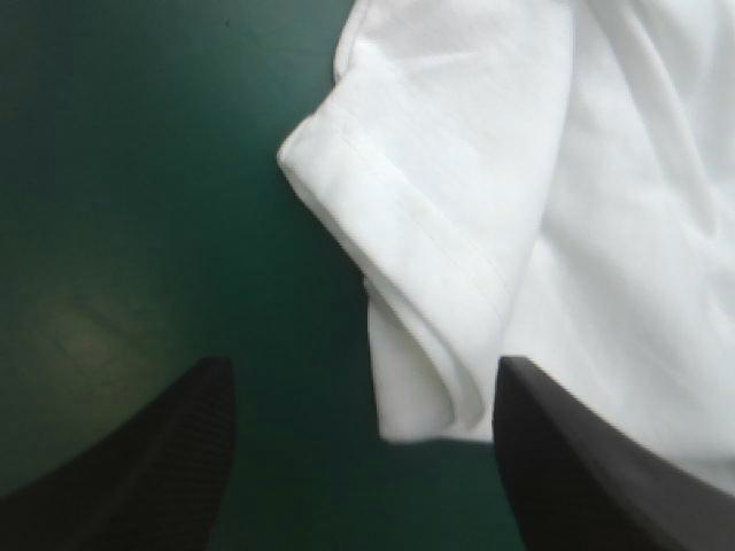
(1) From where this photo was taken, how far away is the stitched sleeve hem at (402, 246)?
Solution: 15.6 centimeters.
(2) How far do the fingertips need to slide left or right to match up with the stitched sleeve hem at (402, 246)?
Solution: 1.0 centimeters to the right.
(3) need the TCP aimed at the stitched sleeve hem at (402, 246), camera frame up or down?
Solution: Up.
